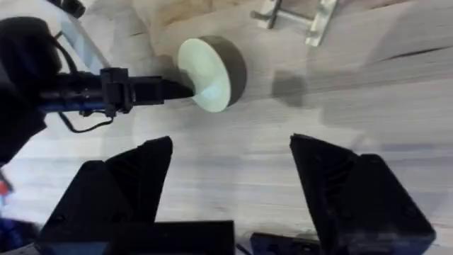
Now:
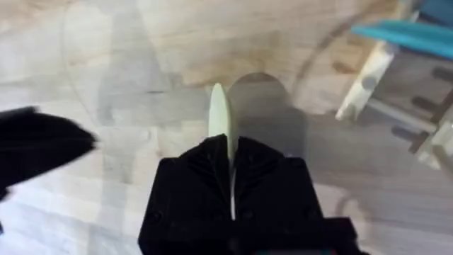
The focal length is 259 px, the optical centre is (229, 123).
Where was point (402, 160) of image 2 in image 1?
[302, 48]
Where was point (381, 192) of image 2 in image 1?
[294, 73]
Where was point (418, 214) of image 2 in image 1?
[315, 82]
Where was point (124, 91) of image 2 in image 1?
[113, 37]
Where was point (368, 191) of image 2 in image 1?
[286, 74]
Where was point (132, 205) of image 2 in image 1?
[128, 131]
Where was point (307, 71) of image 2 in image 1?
out of view
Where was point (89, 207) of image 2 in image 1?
[92, 143]
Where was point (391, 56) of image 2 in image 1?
out of view
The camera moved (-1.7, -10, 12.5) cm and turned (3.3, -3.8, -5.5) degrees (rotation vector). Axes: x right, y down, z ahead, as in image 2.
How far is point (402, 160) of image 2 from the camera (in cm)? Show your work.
Match in image 1: (302, 48)
Lens distortion: small
Corrected for the turn = (302, 48) rotated by (-3.3, 3.8, 5.5) degrees = (326, 71)
Disparity in y = 71 - 160 = -89 px
Pixels from centre = 71 - 123 = -52 px
Depth = (focal length · move down - pixels from centre · move ahead) / disparity = (259 · (-10) - (-52) · 12.5) / (-89) = (-2590 - (-650)) / (-89) = -1940 / (-89) = 21.8 cm
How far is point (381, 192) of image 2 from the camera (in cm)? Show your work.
Match in image 1: (294, 73)
Lens distortion: small
Corrected for the turn = (294, 73) rotated by (-3.3, 3.8, 5.5) degrees = (316, 95)
Disparity in y = 95 - 192 = -97 px
Pixels from centre = 95 - 123 = -28 px
Depth = (focal length · move down - pixels from centre · move ahead) / disparity = (259 · (-10) - (-28) · 12.5) / (-97) = (-2590 - (-350)) / (-97) = -2240 / (-97) = 23.1 cm
